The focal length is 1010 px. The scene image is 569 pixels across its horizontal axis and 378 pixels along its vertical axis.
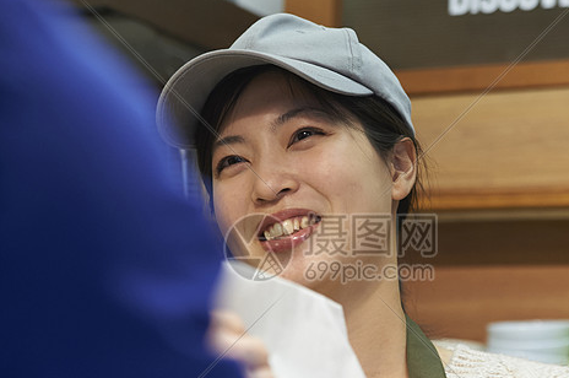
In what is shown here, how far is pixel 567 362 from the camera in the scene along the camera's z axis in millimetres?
1927

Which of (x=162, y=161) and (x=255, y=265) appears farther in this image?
(x=255, y=265)

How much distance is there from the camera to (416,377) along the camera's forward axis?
3.63ft

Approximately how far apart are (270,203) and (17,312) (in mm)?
748

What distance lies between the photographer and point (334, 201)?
1.07m

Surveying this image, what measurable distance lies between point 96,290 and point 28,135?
5 cm

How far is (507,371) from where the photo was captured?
3.58ft

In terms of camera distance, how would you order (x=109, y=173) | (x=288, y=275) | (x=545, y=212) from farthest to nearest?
1. (x=545, y=212)
2. (x=288, y=275)
3. (x=109, y=173)

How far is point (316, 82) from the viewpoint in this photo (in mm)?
1043

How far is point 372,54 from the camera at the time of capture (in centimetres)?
113

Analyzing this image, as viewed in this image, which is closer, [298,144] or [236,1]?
[298,144]

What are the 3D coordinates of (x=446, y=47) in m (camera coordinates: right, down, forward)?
(0.37, -0.33, 2.33)

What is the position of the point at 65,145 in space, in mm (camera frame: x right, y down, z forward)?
(-71, -14, 334)

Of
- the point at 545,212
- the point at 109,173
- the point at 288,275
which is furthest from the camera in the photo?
the point at 545,212

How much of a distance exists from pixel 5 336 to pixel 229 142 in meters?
0.80

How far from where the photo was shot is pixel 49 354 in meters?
0.33

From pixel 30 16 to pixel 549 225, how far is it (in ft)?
6.59

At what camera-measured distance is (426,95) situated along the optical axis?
2281 mm

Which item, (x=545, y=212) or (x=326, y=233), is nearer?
(x=326, y=233)

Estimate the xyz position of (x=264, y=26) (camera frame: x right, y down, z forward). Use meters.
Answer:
(-0.02, -0.18, 1.12)

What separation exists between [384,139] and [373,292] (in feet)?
0.58

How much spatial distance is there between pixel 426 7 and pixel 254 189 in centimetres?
138

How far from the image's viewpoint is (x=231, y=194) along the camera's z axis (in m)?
1.10
